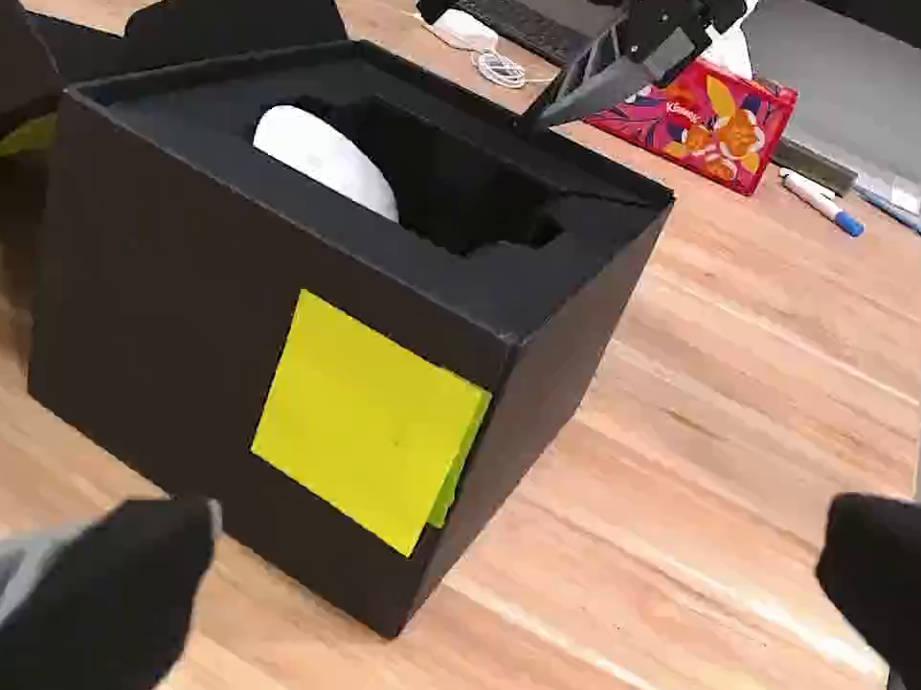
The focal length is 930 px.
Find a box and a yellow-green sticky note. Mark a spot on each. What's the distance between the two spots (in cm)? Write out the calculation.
Box: at (719, 122), depth ≈ 107.8 cm
Yellow-green sticky note: at (370, 424), depth ≈ 35.3 cm
Gap across the image ≈ 36.3 cm
Depth gap = 107.8 - 35.3 = 72.5 cm
Straight-line distance = √(gap across the image² + depth gap²) = √(36.3² + 72.5²) = 81.1 cm
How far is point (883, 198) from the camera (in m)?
1.267
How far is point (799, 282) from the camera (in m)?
0.908
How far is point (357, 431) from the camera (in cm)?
35.6
